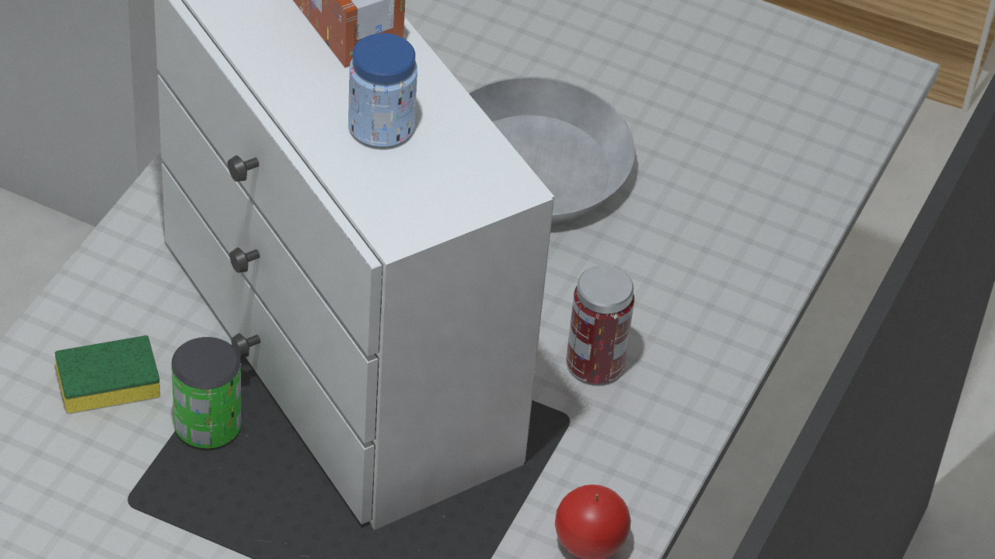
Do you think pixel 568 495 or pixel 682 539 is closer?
pixel 568 495

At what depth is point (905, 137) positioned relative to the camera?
453.4 cm

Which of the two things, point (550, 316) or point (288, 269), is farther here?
point (550, 316)

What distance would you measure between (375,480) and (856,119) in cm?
89.7

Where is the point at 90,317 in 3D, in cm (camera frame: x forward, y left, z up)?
(300.9, 46.6, -4.4)

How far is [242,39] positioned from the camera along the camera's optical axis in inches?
107.06

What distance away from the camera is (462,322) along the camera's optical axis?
104.32 inches

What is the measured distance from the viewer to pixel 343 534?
2.82 meters

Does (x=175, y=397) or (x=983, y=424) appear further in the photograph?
(x=983, y=424)

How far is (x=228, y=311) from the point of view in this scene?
296.7cm

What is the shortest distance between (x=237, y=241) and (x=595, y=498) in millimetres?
477

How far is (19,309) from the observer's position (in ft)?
13.60

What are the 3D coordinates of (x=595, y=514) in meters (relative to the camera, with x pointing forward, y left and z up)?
(2.770, -0.104, -0.248)

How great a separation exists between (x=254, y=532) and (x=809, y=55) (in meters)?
1.04

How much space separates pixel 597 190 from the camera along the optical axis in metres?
3.19

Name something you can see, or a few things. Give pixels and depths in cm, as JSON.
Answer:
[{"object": "can", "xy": [207, 392], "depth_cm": 281.1}, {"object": "sponge", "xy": [107, 373], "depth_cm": 291.3}]

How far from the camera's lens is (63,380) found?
290.2 centimetres

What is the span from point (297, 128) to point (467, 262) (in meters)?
0.22
